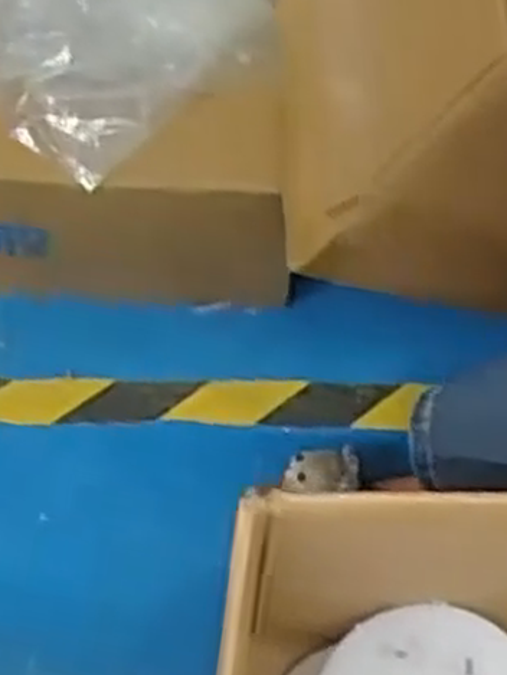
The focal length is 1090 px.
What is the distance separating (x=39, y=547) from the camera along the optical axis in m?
0.829

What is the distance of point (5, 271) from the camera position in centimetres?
88.0

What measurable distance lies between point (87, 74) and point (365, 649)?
0.424 metres

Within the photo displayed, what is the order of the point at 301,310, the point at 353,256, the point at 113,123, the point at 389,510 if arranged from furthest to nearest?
the point at 301,310 → the point at 113,123 → the point at 353,256 → the point at 389,510

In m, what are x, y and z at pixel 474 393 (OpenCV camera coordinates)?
(0.132, 0.033, 0.653)

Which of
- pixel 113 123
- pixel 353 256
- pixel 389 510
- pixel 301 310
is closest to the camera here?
pixel 389 510

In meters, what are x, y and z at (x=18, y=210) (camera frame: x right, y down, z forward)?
(-0.175, -0.095, 0.810)

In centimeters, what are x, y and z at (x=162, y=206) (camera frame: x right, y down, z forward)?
(-6.7, -9.6, 79.2)

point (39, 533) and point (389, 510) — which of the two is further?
point (39, 533)

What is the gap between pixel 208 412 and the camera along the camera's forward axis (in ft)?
2.895

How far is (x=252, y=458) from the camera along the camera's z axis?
85.0 centimetres

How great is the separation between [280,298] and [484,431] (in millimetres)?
289

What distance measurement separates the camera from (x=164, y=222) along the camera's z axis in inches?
31.98

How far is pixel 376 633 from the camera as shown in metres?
0.677

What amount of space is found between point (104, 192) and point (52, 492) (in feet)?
0.780

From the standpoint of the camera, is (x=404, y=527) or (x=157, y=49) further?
(x=157, y=49)

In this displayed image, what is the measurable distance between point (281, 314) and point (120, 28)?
28.5 centimetres

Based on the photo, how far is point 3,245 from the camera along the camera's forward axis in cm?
84.9

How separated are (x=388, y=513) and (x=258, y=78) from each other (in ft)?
1.331

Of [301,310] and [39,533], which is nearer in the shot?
[39,533]

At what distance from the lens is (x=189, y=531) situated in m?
0.827

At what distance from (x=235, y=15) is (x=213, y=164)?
0.433ft

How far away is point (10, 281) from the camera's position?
89.2 centimetres
